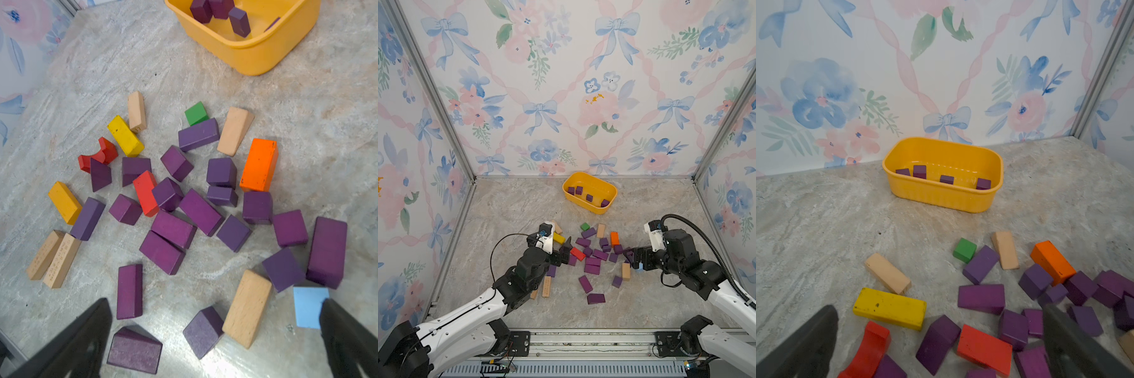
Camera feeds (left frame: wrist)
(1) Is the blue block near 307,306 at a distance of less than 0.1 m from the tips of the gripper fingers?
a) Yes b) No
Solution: b)
